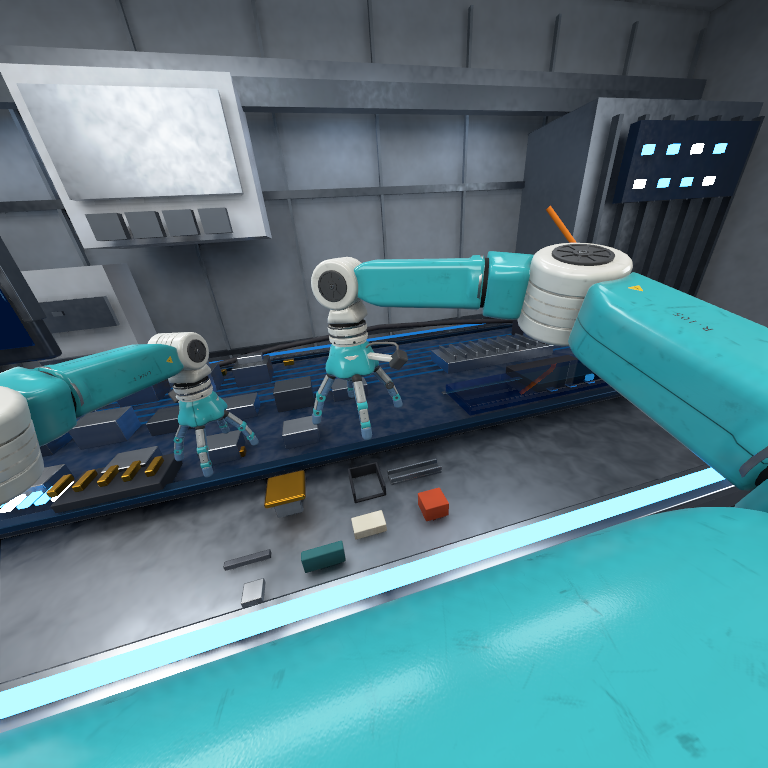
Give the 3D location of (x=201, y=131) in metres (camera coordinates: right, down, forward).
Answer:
(-1.072, -1.484, 1.704)

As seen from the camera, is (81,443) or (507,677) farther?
(81,443)

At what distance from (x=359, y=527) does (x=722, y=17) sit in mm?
5478

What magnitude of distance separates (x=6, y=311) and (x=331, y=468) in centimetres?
107.4

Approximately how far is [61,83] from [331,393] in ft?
7.424

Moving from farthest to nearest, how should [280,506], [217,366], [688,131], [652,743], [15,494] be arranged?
[688,131] → [217,366] → [280,506] → [15,494] → [652,743]

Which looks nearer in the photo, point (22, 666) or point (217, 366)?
point (22, 666)

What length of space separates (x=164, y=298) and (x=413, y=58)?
2.962 meters

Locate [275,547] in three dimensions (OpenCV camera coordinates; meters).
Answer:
(-0.228, 0.344, 0.610)

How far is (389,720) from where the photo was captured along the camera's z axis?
6.8cm

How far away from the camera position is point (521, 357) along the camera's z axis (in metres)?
1.285

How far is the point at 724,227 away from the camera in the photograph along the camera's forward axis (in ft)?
9.866

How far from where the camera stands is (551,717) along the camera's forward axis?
6.6 cm

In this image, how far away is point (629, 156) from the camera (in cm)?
224.5

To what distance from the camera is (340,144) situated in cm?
251.2

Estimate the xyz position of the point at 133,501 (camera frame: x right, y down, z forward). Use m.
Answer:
(-0.590, 0.277, 0.683)

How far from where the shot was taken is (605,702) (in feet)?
0.221

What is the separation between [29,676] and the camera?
0.425 meters

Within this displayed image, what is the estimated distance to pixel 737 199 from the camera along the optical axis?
113.61 inches

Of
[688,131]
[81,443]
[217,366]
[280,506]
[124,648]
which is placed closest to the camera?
[124,648]

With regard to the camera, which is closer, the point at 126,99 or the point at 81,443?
the point at 81,443

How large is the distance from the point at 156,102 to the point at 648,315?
252.2cm

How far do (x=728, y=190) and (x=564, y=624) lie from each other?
169.10 inches
